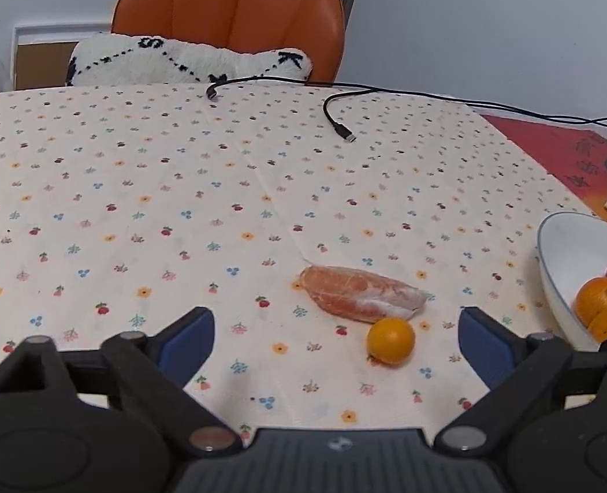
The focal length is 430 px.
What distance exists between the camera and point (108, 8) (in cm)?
128.1

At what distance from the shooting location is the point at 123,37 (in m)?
0.696

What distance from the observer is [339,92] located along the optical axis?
0.526 meters

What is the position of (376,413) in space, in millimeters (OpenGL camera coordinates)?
(34, -82, -196)

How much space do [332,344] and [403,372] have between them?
4.0 centimetres

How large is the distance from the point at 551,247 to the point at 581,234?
2.30 inches

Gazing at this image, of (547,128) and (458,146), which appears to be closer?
(458,146)

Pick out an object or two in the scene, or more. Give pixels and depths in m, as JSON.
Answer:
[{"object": "pomelo segment", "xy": [363, 301], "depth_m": 0.231}, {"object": "plate", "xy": [568, 236], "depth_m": 0.312}]

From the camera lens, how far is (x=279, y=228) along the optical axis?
0.949 feet

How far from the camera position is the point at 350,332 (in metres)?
0.233

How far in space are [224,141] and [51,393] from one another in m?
0.322

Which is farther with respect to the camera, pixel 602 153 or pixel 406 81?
pixel 406 81

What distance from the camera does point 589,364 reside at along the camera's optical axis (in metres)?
0.083

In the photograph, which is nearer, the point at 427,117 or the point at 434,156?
the point at 434,156

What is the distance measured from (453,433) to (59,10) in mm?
1699

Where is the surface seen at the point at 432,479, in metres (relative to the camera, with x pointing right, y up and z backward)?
(0.017, -0.033, -0.052)

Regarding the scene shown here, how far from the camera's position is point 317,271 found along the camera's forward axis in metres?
0.245

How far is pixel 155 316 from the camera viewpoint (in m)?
0.213
